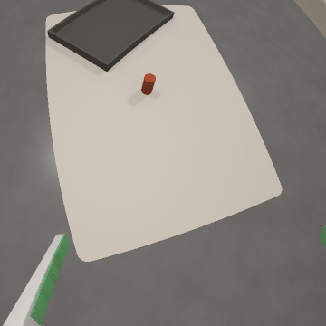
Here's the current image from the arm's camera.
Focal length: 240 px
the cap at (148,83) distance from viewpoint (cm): 32
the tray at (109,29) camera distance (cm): 38
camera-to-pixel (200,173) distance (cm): 33
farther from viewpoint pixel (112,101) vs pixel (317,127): pixel (317,127)
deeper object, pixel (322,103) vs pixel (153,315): pixel (322,103)
